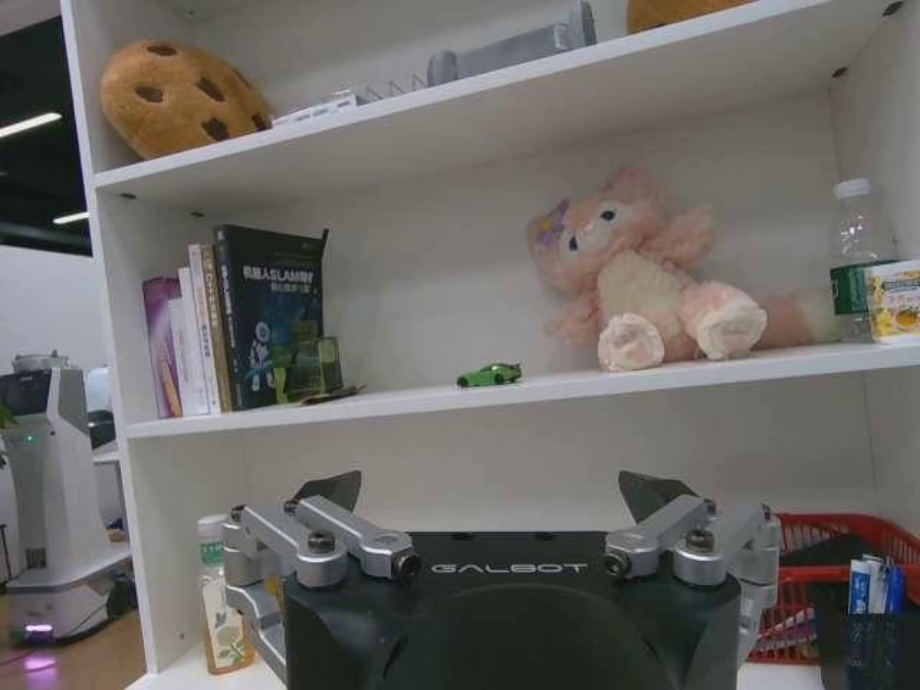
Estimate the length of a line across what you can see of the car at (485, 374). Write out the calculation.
Real size ≈ 7.9 cm
Opposite edges: (457, 378), (521, 371)
Apparent size = √((521 − 457)² + (378 − 371)²) = 64 px
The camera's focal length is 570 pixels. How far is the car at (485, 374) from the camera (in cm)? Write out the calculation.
Depth = focal length × real size / apparent size = 570 × 7.9 / 64 = 70.4 cm
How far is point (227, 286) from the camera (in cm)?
77.7
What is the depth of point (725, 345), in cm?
59.6
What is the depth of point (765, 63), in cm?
63.1
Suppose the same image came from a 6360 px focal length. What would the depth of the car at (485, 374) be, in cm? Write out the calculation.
Depth = focal length × real size / apparent size = 6360 × 7.9 / 64 = 785.1 cm
